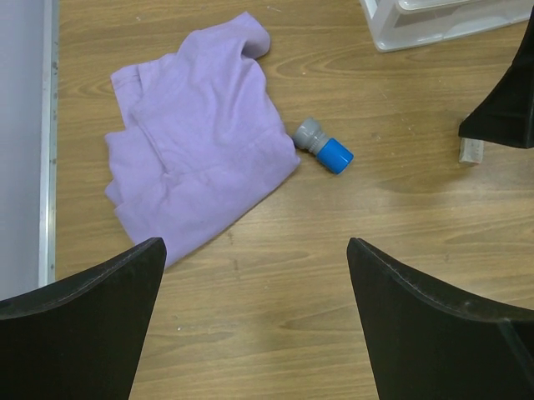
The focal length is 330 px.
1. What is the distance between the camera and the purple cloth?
0.333 meters.
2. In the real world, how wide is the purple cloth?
0.194 meters.
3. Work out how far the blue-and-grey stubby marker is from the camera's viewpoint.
0.337 meters.
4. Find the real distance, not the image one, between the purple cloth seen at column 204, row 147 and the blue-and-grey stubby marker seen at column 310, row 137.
0.109 meters.
